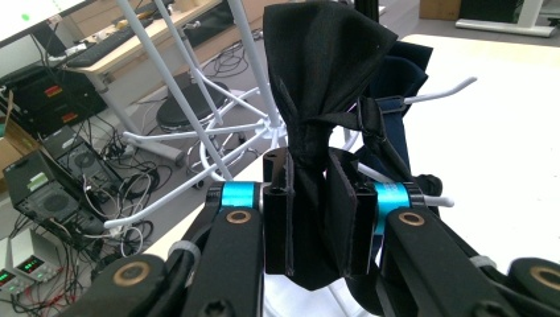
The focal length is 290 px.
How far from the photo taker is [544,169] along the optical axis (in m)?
0.331

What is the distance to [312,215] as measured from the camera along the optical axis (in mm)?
91

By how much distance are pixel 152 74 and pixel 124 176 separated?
0.624m

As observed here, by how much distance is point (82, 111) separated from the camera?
2.307 metres

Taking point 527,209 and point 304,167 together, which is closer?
point 304,167

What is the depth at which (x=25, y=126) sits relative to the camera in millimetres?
2095

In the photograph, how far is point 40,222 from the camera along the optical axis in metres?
1.183

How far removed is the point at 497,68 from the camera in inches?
18.93

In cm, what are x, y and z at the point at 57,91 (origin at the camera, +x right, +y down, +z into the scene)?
(-167.9, -50.3, 214.1)

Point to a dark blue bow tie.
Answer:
(396, 79)

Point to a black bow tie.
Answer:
[324,79]

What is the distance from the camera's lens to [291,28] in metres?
0.089

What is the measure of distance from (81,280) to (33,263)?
0.205 m

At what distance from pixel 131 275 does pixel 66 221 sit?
1.529 metres

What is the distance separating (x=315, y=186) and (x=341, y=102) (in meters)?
0.028

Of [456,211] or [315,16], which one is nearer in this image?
[315,16]

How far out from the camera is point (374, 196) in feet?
0.239

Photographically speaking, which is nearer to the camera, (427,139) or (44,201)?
(427,139)

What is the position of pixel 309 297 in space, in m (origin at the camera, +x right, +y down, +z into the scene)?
(0.031, 0.145, 0.298)

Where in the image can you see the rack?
(264, 124)
